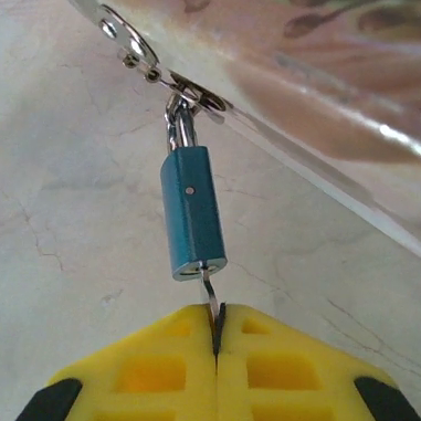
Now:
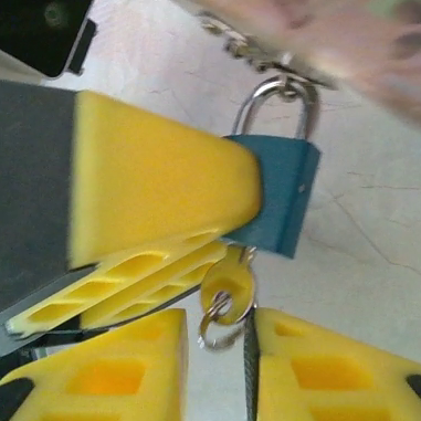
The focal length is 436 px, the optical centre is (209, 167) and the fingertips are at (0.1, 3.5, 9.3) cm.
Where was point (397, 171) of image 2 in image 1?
[254, 181]
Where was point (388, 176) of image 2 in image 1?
[246, 183]
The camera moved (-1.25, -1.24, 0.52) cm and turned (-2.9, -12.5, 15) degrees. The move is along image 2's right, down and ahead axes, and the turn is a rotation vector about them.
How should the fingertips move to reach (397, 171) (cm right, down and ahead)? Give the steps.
Match in image 1: (254, 181)
Lens distortion: small
With the camera's turn undone = (254, 181) rotated by (2.9, 12.5, -15) degrees = (352, 134)
Disparity in x = 352 - 397 = -45 px
Pixels from centre = 352 - 209 = 143 px
Depth = (focal length · move right - pixels from centre · move ahead) / disparity = (436 · (-1.25) - 143 · 0.52) / (-45) = (-545 - 74.36) / (-45) = -619.36 / (-45) = 13.8 cm
Right of the camera = (x - centre x) · depth / focal length = (397 - 209) · 13.8 / 436 = 6.0 cm
Down from the camera = (y - centre y) · depth / focal length = (171 - 167) · 13.8 / 436 = 0.1 cm
From the fingertips = (right, down, depth) - fingertips = (6.0, 0.1, 13.8) - (0.1, 3.5, 9.3) = (5.9, -3.4, 4.5) cm
Between the fingers? no
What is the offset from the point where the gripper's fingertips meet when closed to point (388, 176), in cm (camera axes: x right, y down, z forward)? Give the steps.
Match in image 1: (246, 183)
Lens distortion: small
With the camera's turn undone = (246, 183) rotated by (2.9, 12.5, -15) degrees = (344, 138)
Disparity in x = 344 - 388 = -44 px
Pixels from centre = 344 - 209 = 135 px
Depth = (focal length · move right - pixels from centre · move ahead) / disparity = (436 · (-1.25) - 135 · 0.52) / (-44) = (-545 - 70.2) / (-44) = -615.2 / (-44) = 14.0 cm
Right of the camera = (x - centre x) · depth / focal length = (388 - 209) · 14.0 / 436 = 5.7 cm
Down from the camera = (y - centre y) · depth / focal length = (176 - 167) · 14.0 / 436 = 0.3 cm
From the fingertips = (right, down, depth) - fingertips = (5.7, 0.3, 14.0) - (0.1, 3.5, 9.3) = (5.6, -3.2, 4.7) cm
Between the fingers? no
